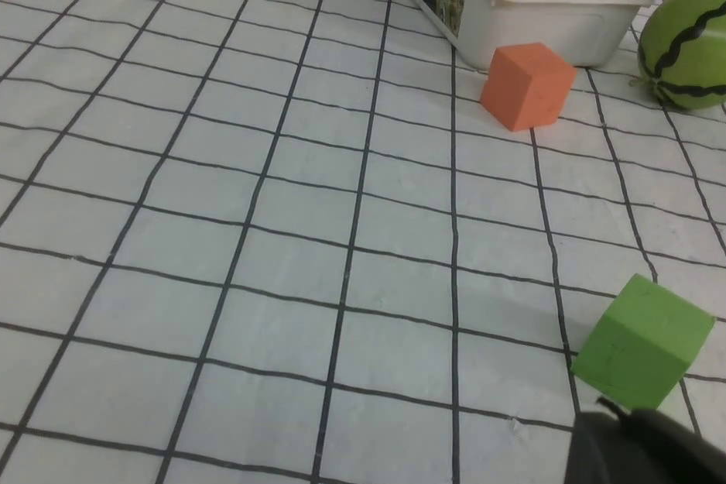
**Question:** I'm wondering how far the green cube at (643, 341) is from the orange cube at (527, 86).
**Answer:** 181 mm

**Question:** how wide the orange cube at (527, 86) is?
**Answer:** 47 mm

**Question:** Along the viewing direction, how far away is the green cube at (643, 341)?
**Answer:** 253 mm

